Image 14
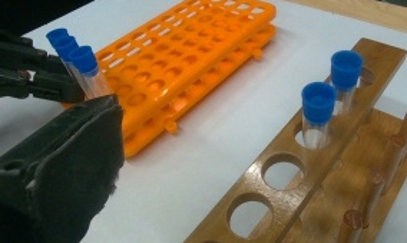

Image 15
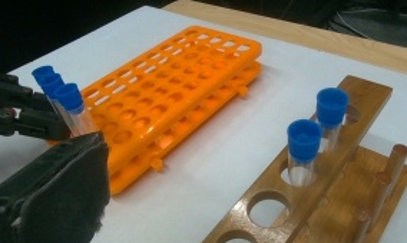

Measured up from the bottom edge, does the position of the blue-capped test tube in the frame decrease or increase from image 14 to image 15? decrease
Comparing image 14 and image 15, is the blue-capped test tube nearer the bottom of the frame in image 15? yes
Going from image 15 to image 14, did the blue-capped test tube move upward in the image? yes
